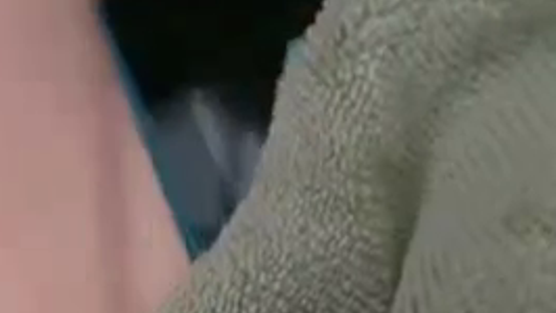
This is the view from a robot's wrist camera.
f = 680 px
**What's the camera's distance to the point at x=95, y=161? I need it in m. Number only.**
0.123

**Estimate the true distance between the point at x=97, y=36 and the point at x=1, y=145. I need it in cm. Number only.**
2.5

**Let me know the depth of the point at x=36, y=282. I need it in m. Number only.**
0.119

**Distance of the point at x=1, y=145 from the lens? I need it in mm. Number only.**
126

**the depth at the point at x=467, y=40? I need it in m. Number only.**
0.084

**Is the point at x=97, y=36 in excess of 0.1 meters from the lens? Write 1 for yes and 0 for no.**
1

